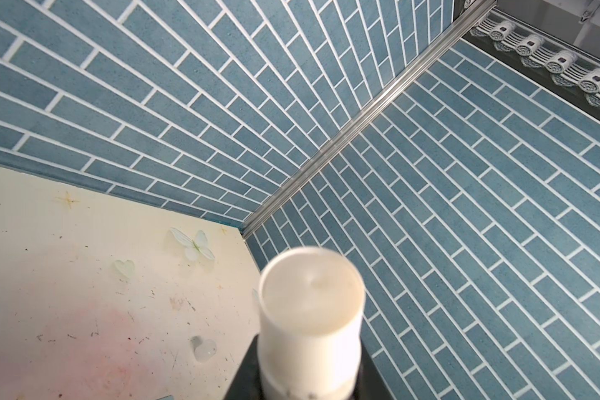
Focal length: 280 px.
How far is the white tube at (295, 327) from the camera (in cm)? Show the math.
Real size ≈ 2.1 cm
Opposite edges: (260, 327), (360, 328)
Size in the image = √((360 - 260)² + (328 - 327)²) = 100 px
Depth = focal length · real size / size in the image = 280 · 2.1 / 100 = 5.9 cm
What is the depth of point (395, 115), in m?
0.806
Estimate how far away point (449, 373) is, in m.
0.598
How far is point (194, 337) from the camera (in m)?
0.474
